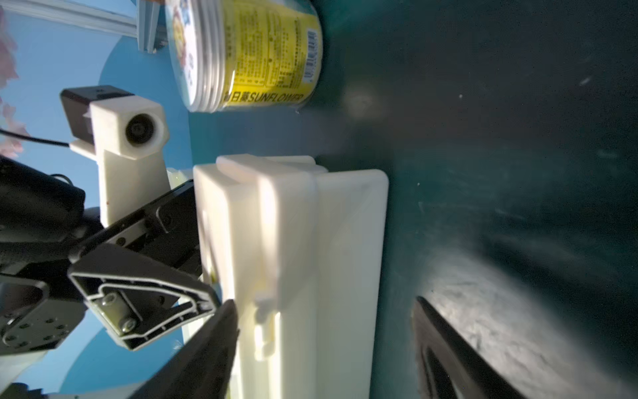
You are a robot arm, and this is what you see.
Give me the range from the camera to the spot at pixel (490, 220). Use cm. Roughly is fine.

The depth is 10 cm.

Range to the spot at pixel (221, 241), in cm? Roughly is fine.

About 11 cm from the camera.

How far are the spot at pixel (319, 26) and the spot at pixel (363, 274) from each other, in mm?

It comes to 163 mm.

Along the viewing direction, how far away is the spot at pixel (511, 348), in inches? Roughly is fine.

Close to 4 in.

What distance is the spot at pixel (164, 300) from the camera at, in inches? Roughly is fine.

That's 6 in.

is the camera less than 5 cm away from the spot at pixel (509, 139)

No

